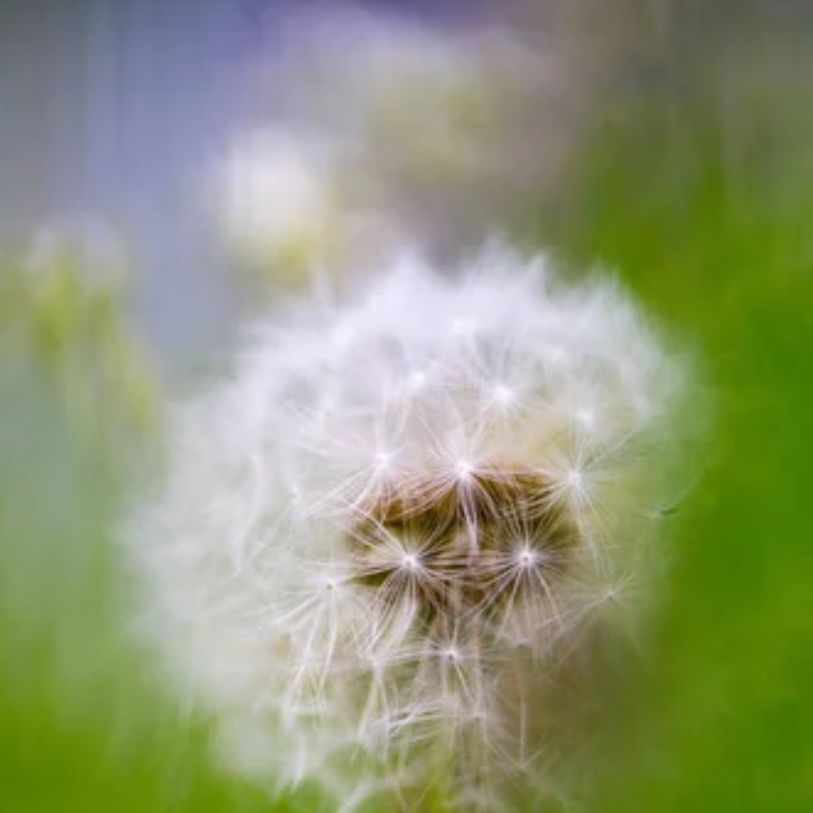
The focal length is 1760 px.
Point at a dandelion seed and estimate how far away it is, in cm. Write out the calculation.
Position in the image: (413, 534)
Endpoints: (281, 784), (546, 268)
Size in the image = sqrt((546 - 281)**2 + (784 - 268)**2) = 580 px
True size ~ 4.2 cm
Depth = focal length * true size / size in the image = 1760 * 4.2 / 580 = 12.7 cm
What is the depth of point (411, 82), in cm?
13.9
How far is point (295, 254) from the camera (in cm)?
13.6
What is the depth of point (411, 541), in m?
0.12
